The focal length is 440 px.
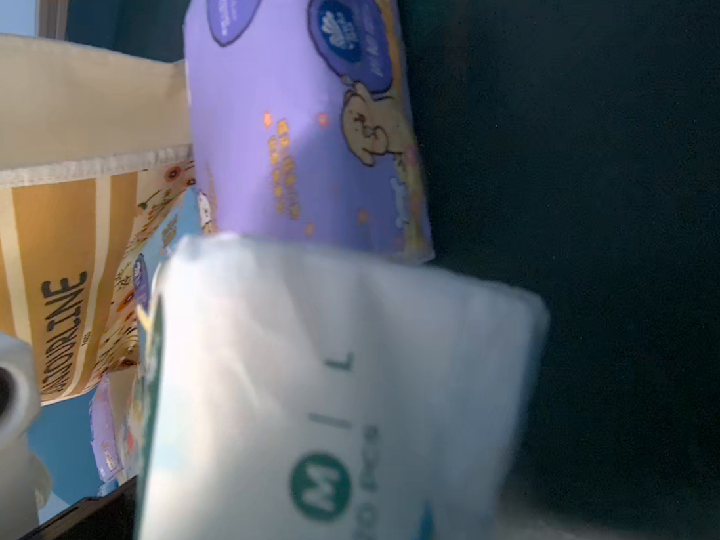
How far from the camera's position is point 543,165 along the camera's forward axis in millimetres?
152

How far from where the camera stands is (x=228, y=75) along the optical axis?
0.17m

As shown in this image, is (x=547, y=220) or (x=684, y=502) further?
(x=547, y=220)

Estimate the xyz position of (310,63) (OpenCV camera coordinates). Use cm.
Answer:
(-1.8, -6.3, 15.1)

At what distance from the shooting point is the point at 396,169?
159 mm

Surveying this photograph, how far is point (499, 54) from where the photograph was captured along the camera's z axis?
16.1cm

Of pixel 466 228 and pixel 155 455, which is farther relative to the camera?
pixel 466 228

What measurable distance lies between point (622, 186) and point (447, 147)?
5.6 cm

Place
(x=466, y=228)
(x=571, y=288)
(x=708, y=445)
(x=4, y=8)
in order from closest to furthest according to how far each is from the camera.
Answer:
(x=708, y=445), (x=571, y=288), (x=466, y=228), (x=4, y=8)

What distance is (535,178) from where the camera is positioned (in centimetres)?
15.4

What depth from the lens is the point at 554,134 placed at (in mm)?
150

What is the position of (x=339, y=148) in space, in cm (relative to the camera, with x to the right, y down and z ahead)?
(-0.8, -3.7, 14.9)

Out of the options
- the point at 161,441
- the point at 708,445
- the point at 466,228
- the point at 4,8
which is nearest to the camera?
the point at 161,441

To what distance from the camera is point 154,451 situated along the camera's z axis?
0.06m

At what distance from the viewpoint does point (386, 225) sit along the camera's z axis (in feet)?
0.50

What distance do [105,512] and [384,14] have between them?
0.21 m

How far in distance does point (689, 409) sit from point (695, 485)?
0.02 meters

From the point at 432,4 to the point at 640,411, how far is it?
0.14 meters

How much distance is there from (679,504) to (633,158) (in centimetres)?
8.3

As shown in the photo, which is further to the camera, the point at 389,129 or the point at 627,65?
the point at 389,129

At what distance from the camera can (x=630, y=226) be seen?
0.14m

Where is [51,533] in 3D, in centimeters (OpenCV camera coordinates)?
(-11.3, 9.1, 13.7)

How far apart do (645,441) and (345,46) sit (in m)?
0.14
